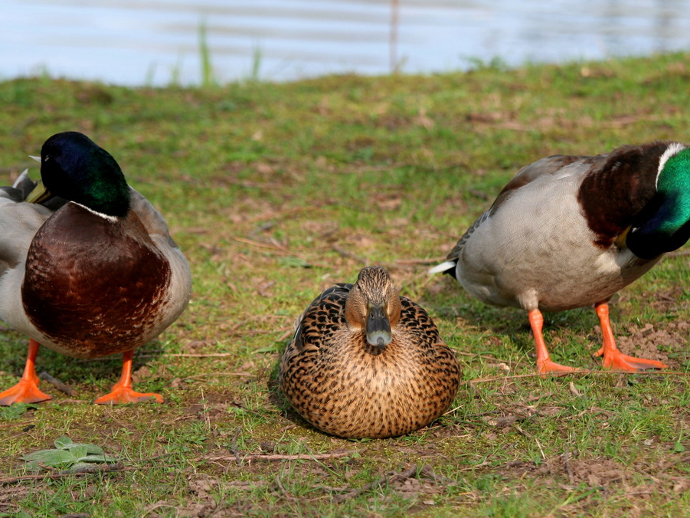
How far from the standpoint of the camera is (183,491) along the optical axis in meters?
6.11

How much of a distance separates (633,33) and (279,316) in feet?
57.3

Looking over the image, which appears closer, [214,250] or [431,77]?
[214,250]

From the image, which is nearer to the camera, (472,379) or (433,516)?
(433,516)

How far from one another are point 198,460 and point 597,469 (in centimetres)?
149

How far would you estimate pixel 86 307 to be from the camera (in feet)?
23.5

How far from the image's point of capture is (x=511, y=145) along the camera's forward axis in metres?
13.9

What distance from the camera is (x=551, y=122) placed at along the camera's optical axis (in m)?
14.8

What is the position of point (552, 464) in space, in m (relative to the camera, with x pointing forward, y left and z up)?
(6.24, -0.74, -0.74)

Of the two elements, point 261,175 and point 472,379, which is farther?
point 261,175

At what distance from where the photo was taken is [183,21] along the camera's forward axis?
94.8 feet

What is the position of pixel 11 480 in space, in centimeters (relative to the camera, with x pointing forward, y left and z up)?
(627, 120, -80)

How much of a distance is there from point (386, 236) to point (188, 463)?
4.87m

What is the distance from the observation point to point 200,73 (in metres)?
22.7

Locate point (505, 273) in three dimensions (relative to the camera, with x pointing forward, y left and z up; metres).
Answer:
(7.95, -0.73, -0.07)

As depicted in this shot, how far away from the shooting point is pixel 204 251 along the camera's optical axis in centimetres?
1086

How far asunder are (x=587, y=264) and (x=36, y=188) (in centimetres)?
249

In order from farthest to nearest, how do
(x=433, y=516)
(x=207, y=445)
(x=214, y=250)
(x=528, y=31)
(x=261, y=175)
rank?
(x=528, y=31), (x=261, y=175), (x=214, y=250), (x=207, y=445), (x=433, y=516)

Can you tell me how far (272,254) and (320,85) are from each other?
767cm

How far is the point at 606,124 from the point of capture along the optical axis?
569 inches

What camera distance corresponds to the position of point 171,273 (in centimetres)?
766

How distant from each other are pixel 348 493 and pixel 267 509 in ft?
1.06

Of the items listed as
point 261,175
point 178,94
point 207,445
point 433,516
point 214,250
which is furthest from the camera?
point 178,94
